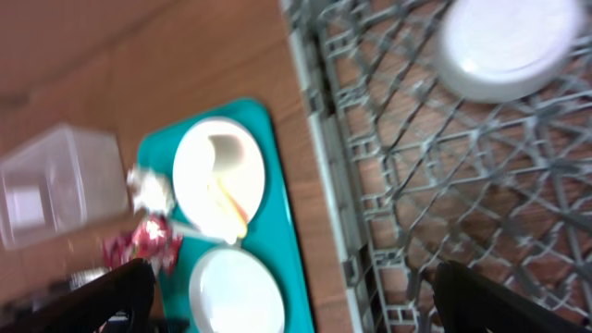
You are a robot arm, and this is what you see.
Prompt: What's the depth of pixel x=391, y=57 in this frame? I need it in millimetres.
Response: Somewhere near 376mm.

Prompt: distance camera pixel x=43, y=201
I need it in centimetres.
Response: 72.7cm.

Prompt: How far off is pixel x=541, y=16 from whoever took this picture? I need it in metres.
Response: Somewhere near 0.240m.

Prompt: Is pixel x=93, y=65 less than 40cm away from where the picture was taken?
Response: no

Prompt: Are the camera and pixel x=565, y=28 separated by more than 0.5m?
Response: no

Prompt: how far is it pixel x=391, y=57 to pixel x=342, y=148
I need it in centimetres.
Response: Around 13.1cm, point to point.

